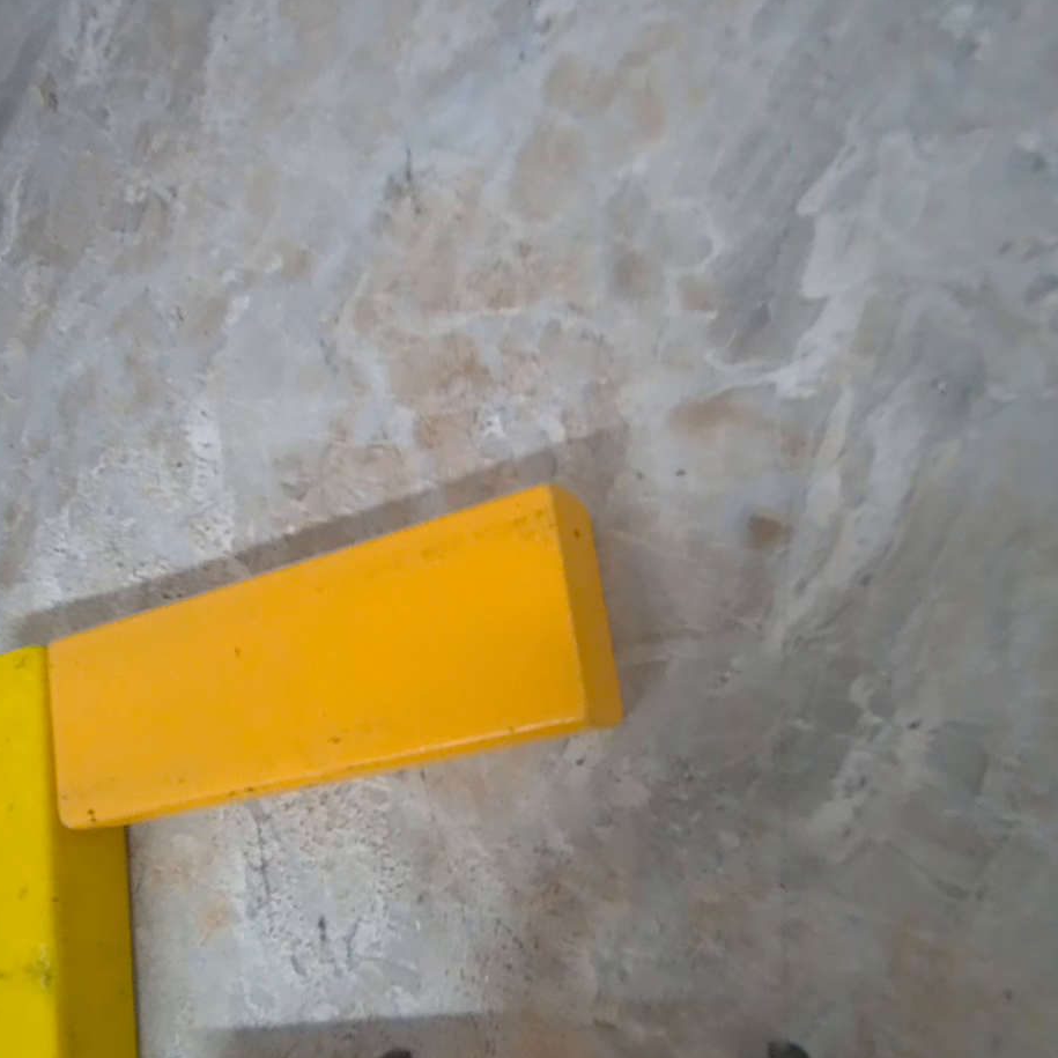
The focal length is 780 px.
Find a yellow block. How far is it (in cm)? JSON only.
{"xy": [417, 646], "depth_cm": 10.4}
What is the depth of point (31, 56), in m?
0.17
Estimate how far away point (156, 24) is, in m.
0.16
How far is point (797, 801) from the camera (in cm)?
10.2
